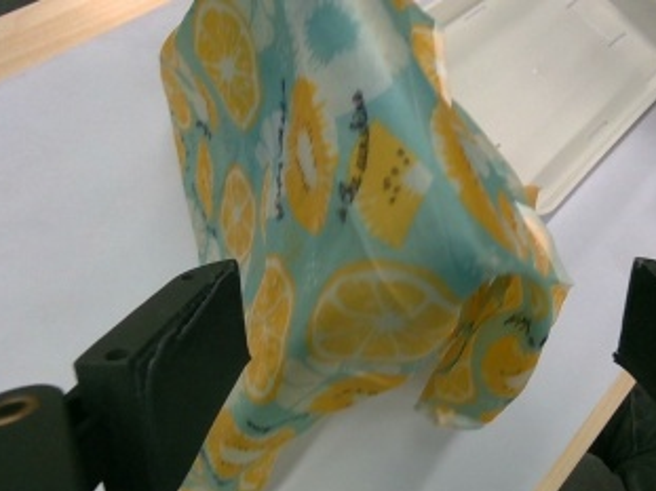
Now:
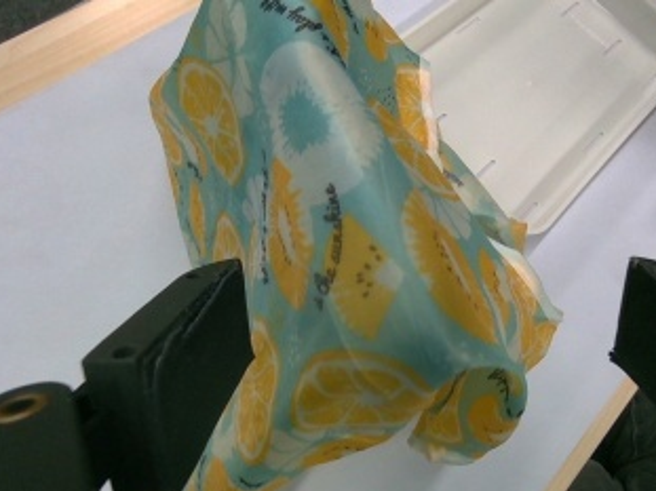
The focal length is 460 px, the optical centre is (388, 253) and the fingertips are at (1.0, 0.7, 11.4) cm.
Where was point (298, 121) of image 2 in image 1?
[324, 33]
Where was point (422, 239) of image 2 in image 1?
[451, 146]
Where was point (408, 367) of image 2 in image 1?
[435, 275]
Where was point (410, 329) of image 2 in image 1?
[438, 233]
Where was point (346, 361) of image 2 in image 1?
[370, 272]
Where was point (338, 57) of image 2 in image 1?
out of view
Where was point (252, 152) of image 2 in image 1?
[269, 87]
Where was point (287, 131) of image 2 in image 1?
[313, 45]
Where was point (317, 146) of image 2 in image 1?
[344, 53]
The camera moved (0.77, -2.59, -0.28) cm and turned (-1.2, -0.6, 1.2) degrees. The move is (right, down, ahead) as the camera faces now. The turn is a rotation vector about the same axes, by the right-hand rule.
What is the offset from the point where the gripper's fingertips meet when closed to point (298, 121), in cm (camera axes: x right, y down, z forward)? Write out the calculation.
In image 1: (324, 33)
Lens distortion: small
Without the rotation = (324, 33) rotated by (1.2, 0.6, -1.2) degrees = (324, 23)
Parallax in y = 23 - 121 = -98 px
Pixels from centre = 23 - 253 = -230 px
Depth = (focal length × move down - pixels from centre × move ahead) / parallax = (460 × (-2.59) - (-230) × (-0.28)) / (-98) = (-1191.4 - 64.4) / (-98) = -1255.8 / (-98) = 12.8 cm
Right of the camera = (x - centre x) × depth / focal length = (298 - 388) × 12.8 / 460 = -2.5 cm
Down from the camera = (y - centre y) × depth / focal length = (121 - 253) × 12.8 / 460 = -3.7 cm
From the fingertips = (right, down, depth) - fingertips = (-2.5, -3.7, 12.8) - (1.0, 0.7, 11.4) = (-3.5, -4.4, 1.4) cm
Would the fingertips close on that exact spot? no
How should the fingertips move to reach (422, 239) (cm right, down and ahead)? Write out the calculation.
In image 1: (451, 146)
Lens distortion: small
Without the rotation = (451, 146) rotated by (1.2, 0.6, -1.2) degrees = (454, 134)
Parallax in y = 134 - 239 = -105 px
Pixels from centre = 134 - 253 = -119 px
Depth = (focal length × move down - pixels from centre × move ahead) / parallax = (460 × (-2.59) - (-119) × (-0.28)) / (-105) = (-1191.4 - 33.32) / (-105) = -1224.72 / (-105) = 11.7 cm
Right of the camera = (x - centre x) × depth / focal length = (422 - 388) × 11.7 / 460 = 0.9 cm
Down from the camera = (y - centre y) × depth / focal length = (239 - 253) × 11.7 / 460 = -0.4 cm
From the fingertips = (right, down, depth) - fingertips = (0.9, -0.4, 11.7) - (1.0, 0.7, 11.4) = (-0.1, -1.1, 0.3) cm
Would the fingertips close on that exact spot? maybe
